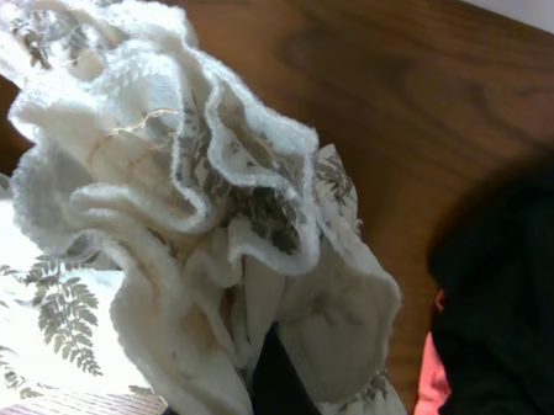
The photo places the spot at x=478, y=303 at a depth of 32.0cm.
The spot at x=381, y=175 has a depth from the camera of 34.6cm.
The distance separating the spot at x=494, y=313 and the spot at x=478, y=303 is roughly 1.3cm.
The spot at x=401, y=72 sits 35.2cm from the camera.
